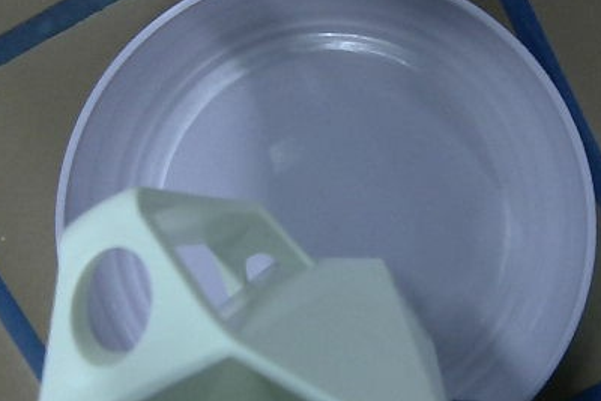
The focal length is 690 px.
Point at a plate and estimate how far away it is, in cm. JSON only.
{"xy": [349, 96], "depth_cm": 27.3}
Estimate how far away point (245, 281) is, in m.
0.244
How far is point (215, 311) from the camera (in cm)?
16.2
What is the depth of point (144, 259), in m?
0.172
